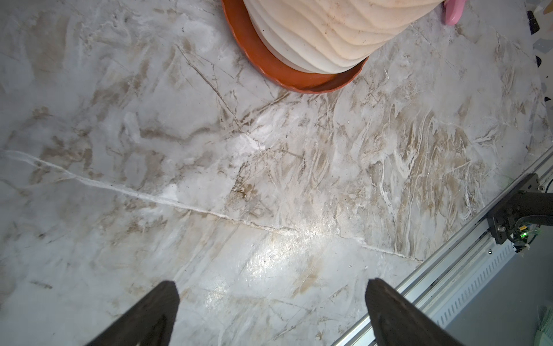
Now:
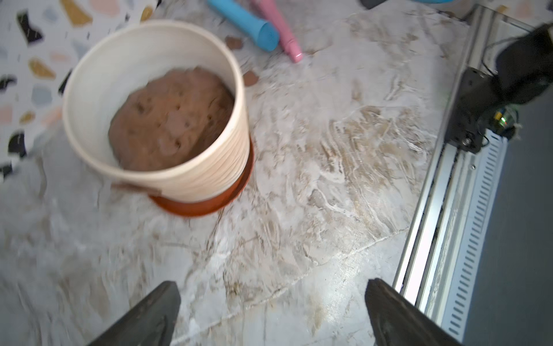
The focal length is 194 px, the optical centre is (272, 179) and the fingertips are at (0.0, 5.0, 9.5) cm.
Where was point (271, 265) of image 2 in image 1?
[297, 199]
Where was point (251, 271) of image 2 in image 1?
[273, 187]
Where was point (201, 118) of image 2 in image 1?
out of view
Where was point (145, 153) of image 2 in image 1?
out of view
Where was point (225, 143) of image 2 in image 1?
out of view
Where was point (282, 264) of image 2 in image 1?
[308, 206]
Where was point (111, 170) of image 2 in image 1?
out of view
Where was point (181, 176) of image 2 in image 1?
out of view
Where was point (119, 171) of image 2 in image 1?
out of view
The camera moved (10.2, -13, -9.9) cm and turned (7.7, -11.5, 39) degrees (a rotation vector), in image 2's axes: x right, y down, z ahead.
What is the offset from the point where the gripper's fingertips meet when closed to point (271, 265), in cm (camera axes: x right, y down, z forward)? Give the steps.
Same point in image 1: (297, 199)
Lens distortion: small
Without the rotation = (297, 199) rotated by (-7.7, 11.5, -39) degrees = (353, 190)
Shift in x = 353 - 271 = 82 px
Pixels from centre = 353 - 272 = 81 px
Depth = (focal length × move right - pixels from centre × move ahead) / shift = (194 × 10.2 - 81 × (-9.9)) / 82 = (1978.8 - (-801.9)) / 82 = 2780.7 / 82 = 33.9 cm
Right of the camera ≈ -0.2 cm
Down from the camera ≈ 14.0 cm
Offset = (right, down, depth) - fingertips = (-0.2, 14.0, 33.9) - (0.0, 5.0, 9.5) = (-0.2, 9.0, 24.4) cm
Is that point where the fingertips would close? no
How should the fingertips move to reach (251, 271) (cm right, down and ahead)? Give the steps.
Same point in image 1: (273, 187)
Lens distortion: small, but non-square pixels can throw off triangulation
Depth ≈ 34.2 cm
Right of the camera ≈ -3.9 cm
Down from the camera ≈ 15.1 cm
Offset = (right, down, depth) - fingertips = (-3.9, 15.1, 34.2) - (0.0, 5.0, 9.5) = (-3.9, 10.1, 24.7) cm
Is that point where the fingertips would close? no
